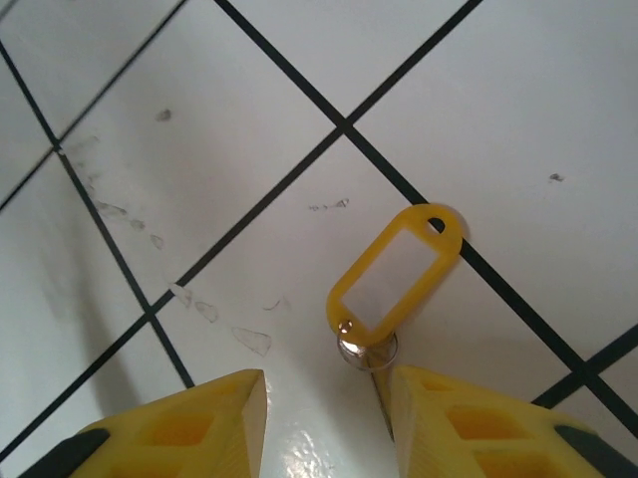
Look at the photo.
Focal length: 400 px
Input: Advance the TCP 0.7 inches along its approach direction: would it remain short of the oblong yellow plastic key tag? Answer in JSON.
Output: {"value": true}
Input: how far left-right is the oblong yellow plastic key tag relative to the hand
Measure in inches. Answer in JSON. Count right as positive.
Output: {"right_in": 0.8}
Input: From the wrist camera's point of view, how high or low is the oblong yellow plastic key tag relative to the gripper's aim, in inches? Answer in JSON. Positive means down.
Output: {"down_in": -0.4}
